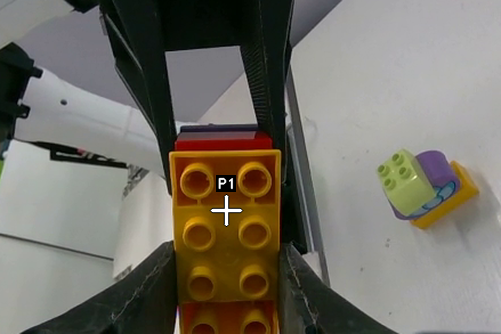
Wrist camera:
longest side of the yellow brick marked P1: 2 inches
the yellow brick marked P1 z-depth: 5 inches
